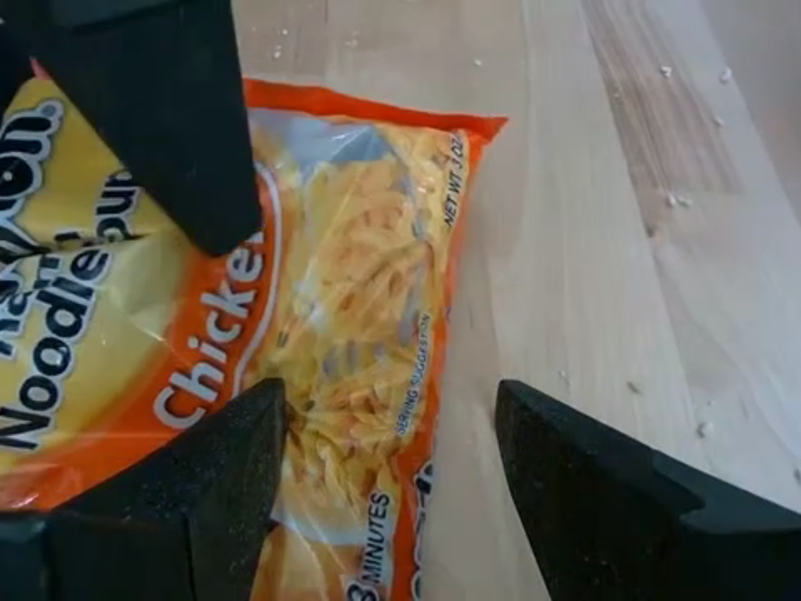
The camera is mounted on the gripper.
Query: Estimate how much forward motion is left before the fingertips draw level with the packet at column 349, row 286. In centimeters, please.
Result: 1.8 centimeters forward.
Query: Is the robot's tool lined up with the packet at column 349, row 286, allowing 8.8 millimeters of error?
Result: No
